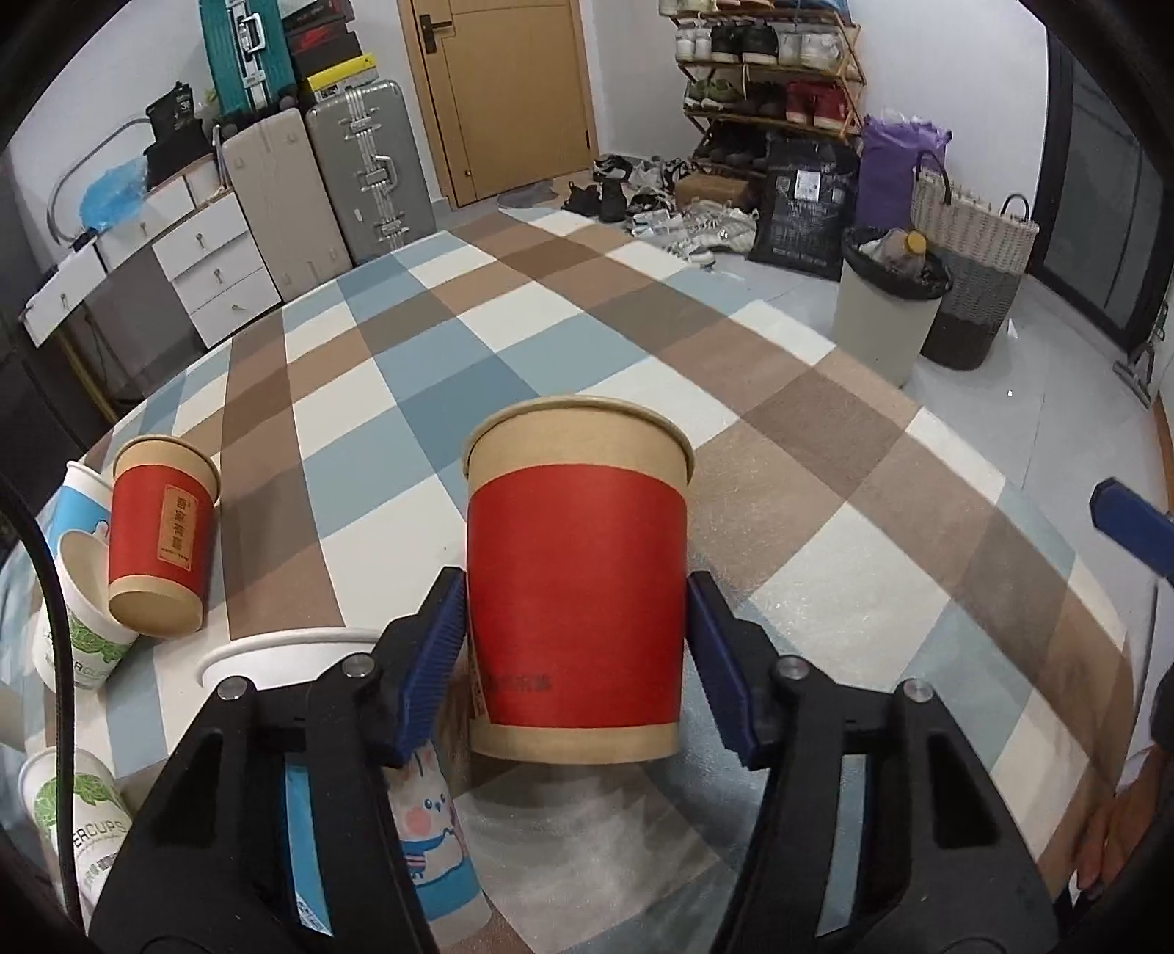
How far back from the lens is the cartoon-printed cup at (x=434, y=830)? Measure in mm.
74

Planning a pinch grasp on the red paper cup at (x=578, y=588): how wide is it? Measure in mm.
54

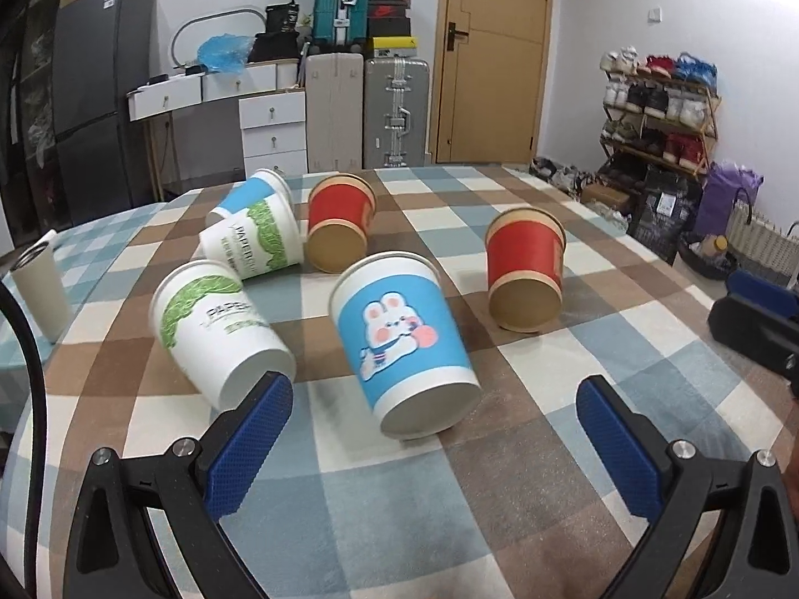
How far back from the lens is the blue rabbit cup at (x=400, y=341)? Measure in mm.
155

